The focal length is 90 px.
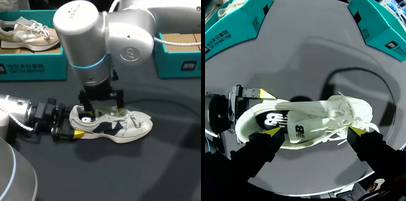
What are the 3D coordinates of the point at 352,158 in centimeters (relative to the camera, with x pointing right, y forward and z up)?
(15.8, 22.9, -20.7)

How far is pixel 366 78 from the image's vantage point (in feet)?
0.757

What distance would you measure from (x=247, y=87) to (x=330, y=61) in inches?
9.52

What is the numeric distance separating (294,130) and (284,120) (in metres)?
0.050

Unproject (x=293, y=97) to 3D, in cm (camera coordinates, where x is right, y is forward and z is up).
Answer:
(-2.8, 21.6, 0.8)

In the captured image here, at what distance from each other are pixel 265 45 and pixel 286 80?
13.5 centimetres

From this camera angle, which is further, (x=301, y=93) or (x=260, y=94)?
(x=301, y=93)

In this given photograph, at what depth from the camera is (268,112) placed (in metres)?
0.164

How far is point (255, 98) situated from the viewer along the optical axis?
0.178m

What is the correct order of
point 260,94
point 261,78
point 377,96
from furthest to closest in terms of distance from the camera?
1. point 377,96
2. point 261,78
3. point 260,94

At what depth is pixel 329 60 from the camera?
0.222m

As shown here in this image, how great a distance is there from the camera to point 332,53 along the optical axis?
8.77 inches

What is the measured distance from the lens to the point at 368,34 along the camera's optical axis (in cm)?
19.3

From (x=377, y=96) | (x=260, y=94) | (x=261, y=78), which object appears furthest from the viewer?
(x=377, y=96)

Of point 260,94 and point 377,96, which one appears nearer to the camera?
point 260,94

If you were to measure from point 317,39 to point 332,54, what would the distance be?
67 mm

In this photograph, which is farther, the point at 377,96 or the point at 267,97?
the point at 377,96

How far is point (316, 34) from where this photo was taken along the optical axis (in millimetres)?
219

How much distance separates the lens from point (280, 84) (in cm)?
21.3

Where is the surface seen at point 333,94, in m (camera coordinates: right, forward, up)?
(0.073, 0.222, 0.017)

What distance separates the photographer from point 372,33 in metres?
0.176

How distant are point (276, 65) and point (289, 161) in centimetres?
27.1

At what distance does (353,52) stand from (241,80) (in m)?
0.360
